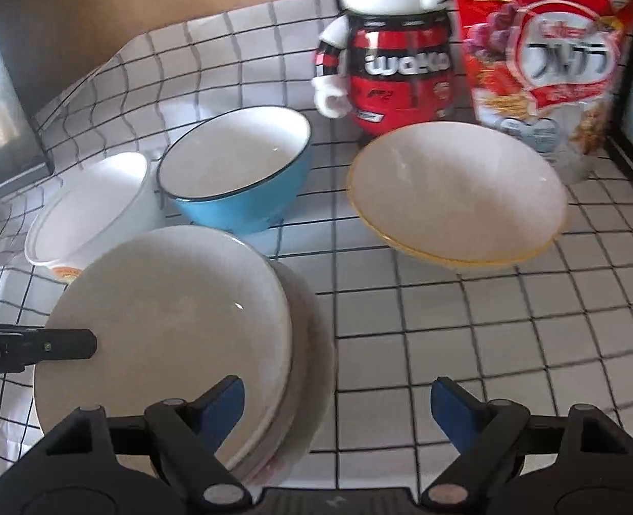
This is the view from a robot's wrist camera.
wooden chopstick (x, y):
Not in view
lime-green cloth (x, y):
Not in the image
